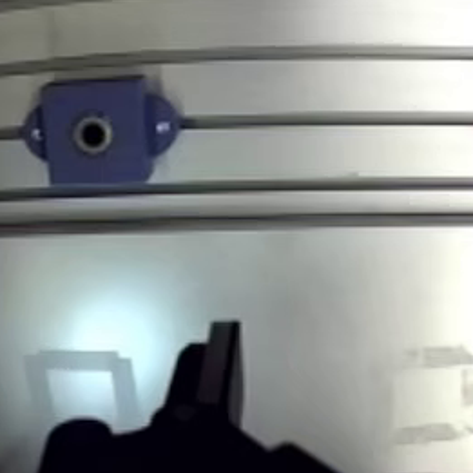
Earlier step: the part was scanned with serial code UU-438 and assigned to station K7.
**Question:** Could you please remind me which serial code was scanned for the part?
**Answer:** UU-438

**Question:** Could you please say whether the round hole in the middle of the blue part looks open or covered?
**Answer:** It looks open

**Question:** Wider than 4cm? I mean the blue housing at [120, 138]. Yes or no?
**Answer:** yes

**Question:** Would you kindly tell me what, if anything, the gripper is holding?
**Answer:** The gripper doesn't appear to be holding anything.

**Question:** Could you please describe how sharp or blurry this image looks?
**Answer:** Somewhat soft and blurry

